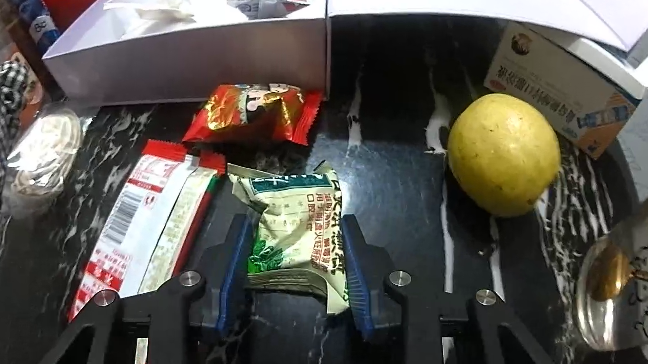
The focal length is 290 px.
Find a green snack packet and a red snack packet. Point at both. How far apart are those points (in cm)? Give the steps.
Green snack packet: at (296, 254), depth ~ 10.2 cm
Red snack packet: at (238, 113), depth ~ 14.1 cm
Difference in the image plane ~ 6.2 cm
Depth difference = 14.1 - 10.2 = 3.9 cm
Distance = sqrt(difference in the image plane**2 + depth difference**2) = sqrt(6.2**2 + 3.9**2) = 7.3 cm
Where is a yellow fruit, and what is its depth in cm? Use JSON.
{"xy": [503, 149], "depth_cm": 9.7}
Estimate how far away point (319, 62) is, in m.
0.16
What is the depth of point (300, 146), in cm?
16.3
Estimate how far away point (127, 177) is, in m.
0.16
